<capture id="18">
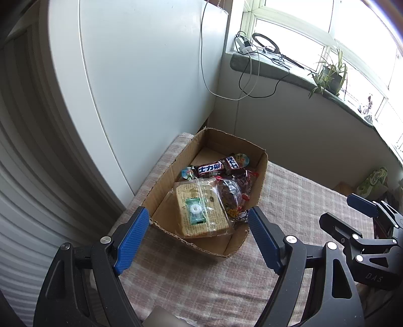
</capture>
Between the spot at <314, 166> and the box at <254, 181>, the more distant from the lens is the spot at <314, 166>.
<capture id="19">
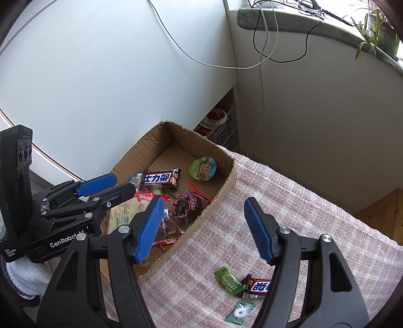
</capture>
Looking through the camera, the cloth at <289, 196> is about 210mm away.
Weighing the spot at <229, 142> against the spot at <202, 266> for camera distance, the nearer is the spot at <202, 266>.
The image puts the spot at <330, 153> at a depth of 490mm.
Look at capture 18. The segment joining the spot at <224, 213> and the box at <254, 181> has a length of 116mm.
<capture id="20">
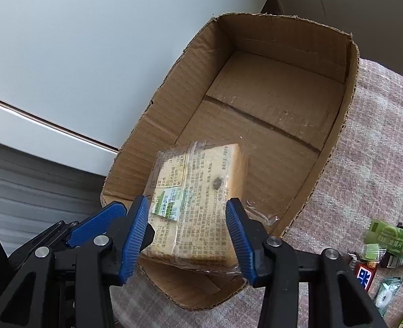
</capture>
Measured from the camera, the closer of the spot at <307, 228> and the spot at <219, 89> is the spot at <307, 228>.
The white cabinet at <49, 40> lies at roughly 143mm from the camera.
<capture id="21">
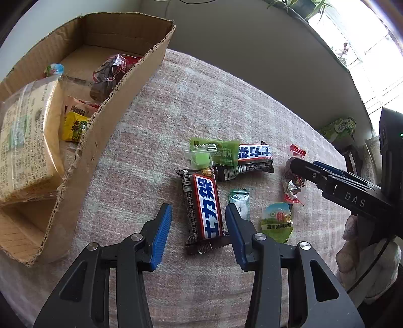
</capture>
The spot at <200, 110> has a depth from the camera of 174mm.
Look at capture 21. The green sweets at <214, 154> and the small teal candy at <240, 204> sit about 57mm from each other.
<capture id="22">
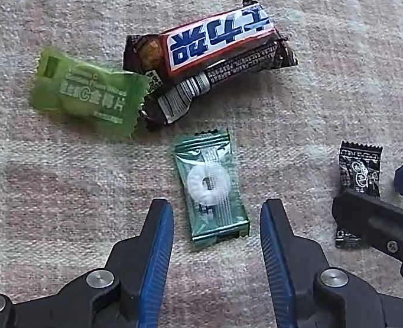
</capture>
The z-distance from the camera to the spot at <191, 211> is 146mm.
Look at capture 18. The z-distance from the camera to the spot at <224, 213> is 263mm.
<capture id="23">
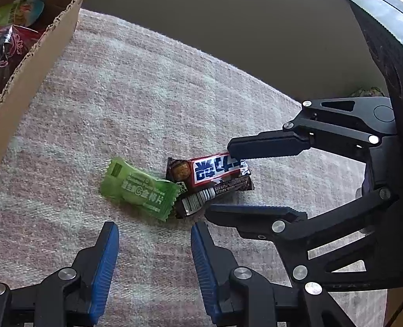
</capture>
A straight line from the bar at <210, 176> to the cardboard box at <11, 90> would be 131mm long.
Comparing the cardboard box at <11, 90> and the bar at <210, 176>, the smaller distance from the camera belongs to the cardboard box.
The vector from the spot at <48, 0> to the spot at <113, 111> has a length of 120mm.
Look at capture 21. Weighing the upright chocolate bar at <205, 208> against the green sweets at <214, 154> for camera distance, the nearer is the upright chocolate bar.
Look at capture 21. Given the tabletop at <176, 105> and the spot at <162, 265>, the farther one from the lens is the tabletop at <176, 105>.
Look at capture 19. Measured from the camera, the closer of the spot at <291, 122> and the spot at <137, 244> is the spot at <137, 244>.
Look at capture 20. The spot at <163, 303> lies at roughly 205mm from the camera.
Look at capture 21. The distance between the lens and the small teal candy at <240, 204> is 152mm.
